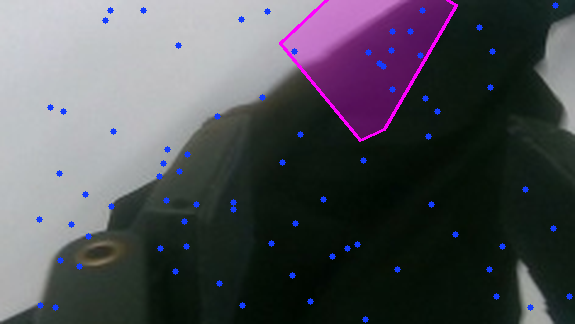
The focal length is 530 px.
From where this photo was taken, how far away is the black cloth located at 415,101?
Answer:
11.5 inches
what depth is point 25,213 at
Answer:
9.4 inches
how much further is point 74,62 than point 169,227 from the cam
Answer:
8.3 inches
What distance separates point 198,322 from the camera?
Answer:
2.9 inches
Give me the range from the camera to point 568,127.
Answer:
11.5 inches
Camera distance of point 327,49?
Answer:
12.0 inches
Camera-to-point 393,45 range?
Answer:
12.3 inches
